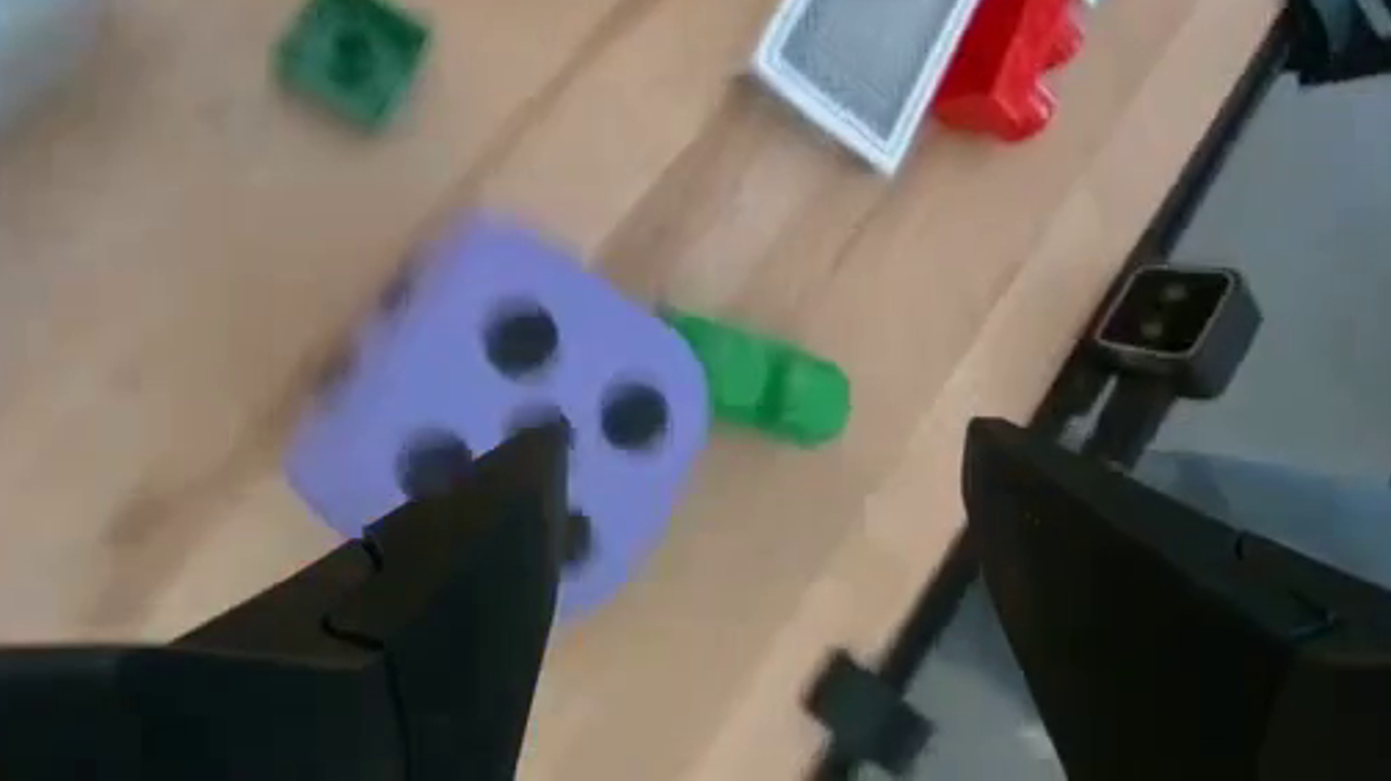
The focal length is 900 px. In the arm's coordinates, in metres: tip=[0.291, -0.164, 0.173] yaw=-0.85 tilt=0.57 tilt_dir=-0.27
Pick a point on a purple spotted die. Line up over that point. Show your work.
Purple spotted die: pixel (509, 349)
Where the gripper would land: (521, 365)
Error right in the picture ≈ -0.002 m
Error up in the picture ≈ 0.003 m
Picture right, in the arm's axes = (cos(yaw), sin(yaw)) = (cos(-0.85), sin(-0.85)) = (0.660, -0.751)
Picture up, in the arm's axes = (-sin(yaw), cos(yaw)) = (0.751, 0.660)
Move = error right × picture right + error up × picture up = -0.002 × (0.660, -0.751) + 0.003 × (0.751, 0.660) = (0.001, 0.003) m
Target = tip + move = (0.291, -0.164) + (0.001, 0.003) = (0.292, -0.161) m
Length of the move = √(0.001² + 0.003²) = 0.003 m
Lined up to begin with (within 0.02 m)? 0.003 < 0.02, so yes
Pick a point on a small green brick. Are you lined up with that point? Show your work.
Small green brick: pixel (349, 59)
Where the gripper would land: (521, 365)
Error right in the picture ≈ -0.025 m
Error up in the picture ≈ 0.074 m
Picture right, in the arm's axes = (cos(yaw), sin(yaw)) = (cos(-0.85), sin(-0.85)) = (0.660, -0.751)
Picture up, in the arm's axes = (-sin(yaw), cos(yaw)) = (0.751, 0.660)
Move = error right × picture right + error up × picture up = -0.025 × (0.660, -0.751) + 0.074 × (0.751, 0.660) = (0.039, 0.068) m
Target = tip + move = (0.291, -0.164) + (0.039, 0.068) = (0.330, -0.096) m
Length of the move = √(0.039² + 0.068²) = 0.078 m
Lined up (within 0.02 m)? 0.078 ≥ 0.02, so no
